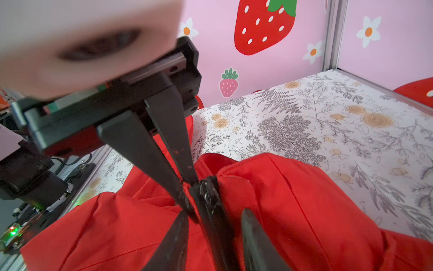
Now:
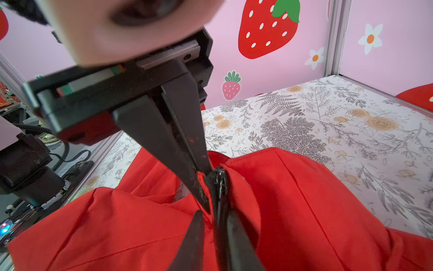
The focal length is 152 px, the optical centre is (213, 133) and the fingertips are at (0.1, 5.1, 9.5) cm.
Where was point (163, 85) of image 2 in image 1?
[146, 99]
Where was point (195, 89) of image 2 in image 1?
[179, 102]
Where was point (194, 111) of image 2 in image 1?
[179, 123]
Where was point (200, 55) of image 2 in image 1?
[188, 66]
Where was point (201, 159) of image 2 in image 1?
[186, 170]
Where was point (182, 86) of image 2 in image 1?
[166, 99]
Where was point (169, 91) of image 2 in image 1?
[152, 105]
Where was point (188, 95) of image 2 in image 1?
[172, 108]
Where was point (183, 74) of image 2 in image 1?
[166, 87]
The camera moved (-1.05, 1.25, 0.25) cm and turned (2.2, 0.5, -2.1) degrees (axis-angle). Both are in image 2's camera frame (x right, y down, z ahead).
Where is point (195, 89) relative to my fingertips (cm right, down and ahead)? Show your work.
In image 1: (179, 102)
Lens distortion: small, but non-square pixels can throw off triangulation
Depth ≈ 8.9 cm
Right of the camera ≈ -1.1 cm
Down from the camera ≈ -2.4 cm
Offset = (right, down, depth) - fingertips = (-1.1, -2.4, 8.9) - (0.1, 5.1, 9.5) = (-1.2, -7.5, -0.6) cm
Between the fingers? no
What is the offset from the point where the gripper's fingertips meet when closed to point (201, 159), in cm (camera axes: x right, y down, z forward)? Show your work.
In image 1: (186, 170)
Lens distortion: small
Corrected for the turn = (186, 170) rotated by (-2.2, -0.5, 2.1) degrees = (183, 175)
Disparity in x = 183 - 201 = -18 px
Pixels from centre = 183 - 213 = -30 px
Depth = (focal length · move right - pixels from centre · move ahead) / disparity = (152 · (-1.05) - (-30) · 0.25) / (-18) = (-159.6 - (-7.5)) / (-18) = -152.1 / (-18) = 8.4 cm
Right of the camera = (x - centre x) · depth / focal length = (201 - 213) · 8.4 / 152 = -0.7 cm
Down from the camera = (y - centre y) · depth / focal length = (159 - 133) · 8.4 / 152 = 1.4 cm
Offset = (right, down, depth) - fingertips = (-0.7, 1.4, 8.4) - (0.1, 5.1, 9.5) = (-0.8, -3.7, -1.1) cm
Between the fingers? no
